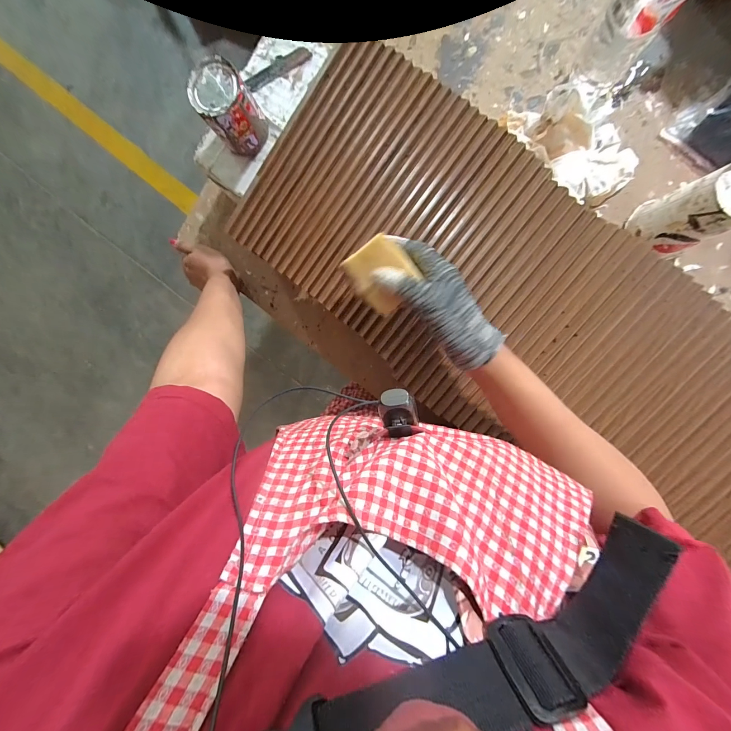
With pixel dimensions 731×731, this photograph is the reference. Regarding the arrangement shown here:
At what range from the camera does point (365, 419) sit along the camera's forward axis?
0.271 m

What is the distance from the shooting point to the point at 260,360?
1446mm

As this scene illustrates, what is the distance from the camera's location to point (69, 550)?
16.5 centimetres

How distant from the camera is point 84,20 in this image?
4.598 ft

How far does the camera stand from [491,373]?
305 millimetres

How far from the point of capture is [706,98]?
42.4cm

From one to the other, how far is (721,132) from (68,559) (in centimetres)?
77.2

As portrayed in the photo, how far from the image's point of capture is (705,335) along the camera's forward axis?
0.353 metres

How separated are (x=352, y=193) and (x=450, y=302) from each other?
0.718 ft

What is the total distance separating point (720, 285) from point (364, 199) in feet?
1.667

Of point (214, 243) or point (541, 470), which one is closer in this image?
point (541, 470)

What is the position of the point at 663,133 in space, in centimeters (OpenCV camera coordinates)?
(41.6, -32.4, 44.0)

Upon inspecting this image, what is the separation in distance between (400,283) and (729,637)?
1.026 feet

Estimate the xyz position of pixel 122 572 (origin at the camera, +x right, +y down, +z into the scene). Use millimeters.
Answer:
(-124, 105, 160)

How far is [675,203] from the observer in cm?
37.0

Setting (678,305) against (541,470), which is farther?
(678,305)

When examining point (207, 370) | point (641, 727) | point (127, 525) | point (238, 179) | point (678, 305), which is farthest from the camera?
point (238, 179)

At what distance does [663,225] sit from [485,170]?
232mm

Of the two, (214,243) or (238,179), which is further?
(214,243)

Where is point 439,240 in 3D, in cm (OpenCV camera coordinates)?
(9.2, -15.6, 39.1)

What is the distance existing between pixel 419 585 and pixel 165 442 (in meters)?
0.197

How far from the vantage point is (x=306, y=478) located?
208 millimetres

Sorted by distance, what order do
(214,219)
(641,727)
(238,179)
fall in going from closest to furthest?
(641,727) < (238,179) < (214,219)
